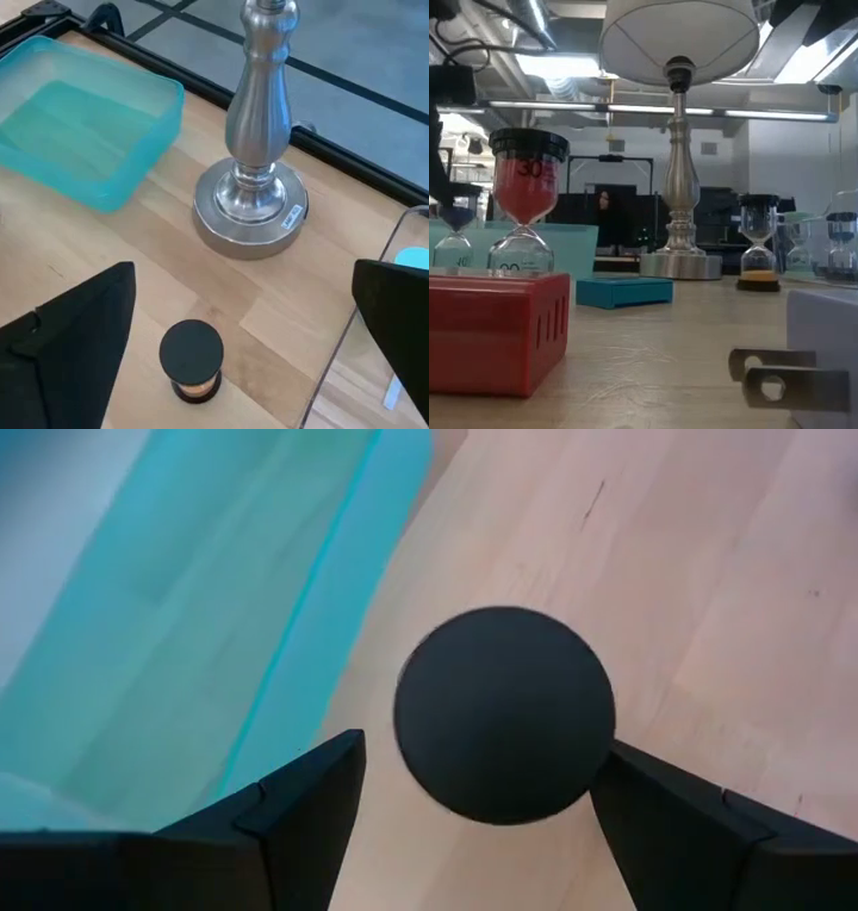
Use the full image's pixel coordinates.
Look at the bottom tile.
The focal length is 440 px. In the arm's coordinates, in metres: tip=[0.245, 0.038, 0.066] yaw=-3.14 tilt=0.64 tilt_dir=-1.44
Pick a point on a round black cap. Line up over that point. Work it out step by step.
Round black cap: at (506, 713)
Spot straight below the gripper: (472, 749)
Gap right in the picture: about 0.007 m
Gap up in the picture: about 0.004 m
Picture right, in the arm's axes = (cos(yaw), sin(yaw)) = (cos(-3.14), sin(-3.14)) = (-1.000, -0.002)
Picture up, in the arm's axes = (-sin(yaw), cos(yaw)) = (0.002, -1.000)
Move = gap right * picture right + gap up * picture up = 0.007 * (-1.000, -0.002) + 0.004 * (0.002, -1.000) = (-0.007, -0.004) m
New position = tip + move = (0.245, 0.038) + (-0.007, -0.004) = (0.238, 0.034) m
Distance to move = sqrt((-0.007)^2 + (-0.004)^2) = 0.008 m
Lined up to begin with (within 0.02 m)? 0.008 < 0.02, so yes
